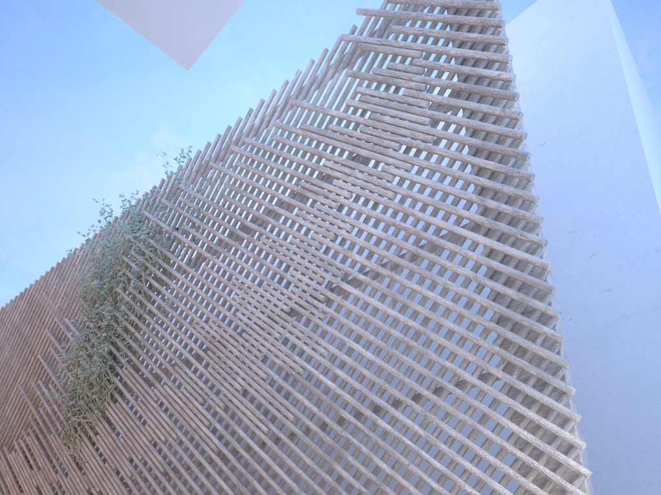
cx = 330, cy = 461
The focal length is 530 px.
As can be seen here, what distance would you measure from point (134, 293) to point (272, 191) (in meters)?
1.47

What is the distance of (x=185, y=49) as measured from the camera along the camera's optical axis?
3.14m

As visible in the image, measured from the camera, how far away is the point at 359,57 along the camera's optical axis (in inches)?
127

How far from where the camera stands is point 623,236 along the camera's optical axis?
118 inches

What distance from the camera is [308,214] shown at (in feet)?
10.3

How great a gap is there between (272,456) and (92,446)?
6.26 feet

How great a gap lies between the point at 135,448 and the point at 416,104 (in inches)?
108

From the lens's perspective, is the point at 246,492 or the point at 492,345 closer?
the point at 492,345

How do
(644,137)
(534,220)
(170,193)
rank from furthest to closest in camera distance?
(170,193)
(644,137)
(534,220)

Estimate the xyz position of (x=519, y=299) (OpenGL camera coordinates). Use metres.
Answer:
(0.81, 0.69, -2.26)

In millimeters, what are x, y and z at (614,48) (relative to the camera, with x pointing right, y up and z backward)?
(1711, 2484, -3197)

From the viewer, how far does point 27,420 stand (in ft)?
16.6

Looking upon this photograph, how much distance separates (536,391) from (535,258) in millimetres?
587

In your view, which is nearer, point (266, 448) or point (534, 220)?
point (534, 220)

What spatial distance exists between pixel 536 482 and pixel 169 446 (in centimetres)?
245

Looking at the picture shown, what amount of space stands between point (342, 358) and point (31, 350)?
4.03m

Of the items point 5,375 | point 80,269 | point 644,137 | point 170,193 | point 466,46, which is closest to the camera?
point 466,46

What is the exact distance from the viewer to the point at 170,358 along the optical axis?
3825 millimetres

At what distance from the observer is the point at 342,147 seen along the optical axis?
3060mm

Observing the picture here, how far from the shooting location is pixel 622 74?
10.3 ft

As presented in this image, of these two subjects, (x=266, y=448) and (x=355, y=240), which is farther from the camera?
(x=266, y=448)

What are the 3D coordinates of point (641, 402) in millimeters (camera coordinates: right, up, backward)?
(1647, 308, -2809)

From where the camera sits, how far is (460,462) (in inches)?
90.1
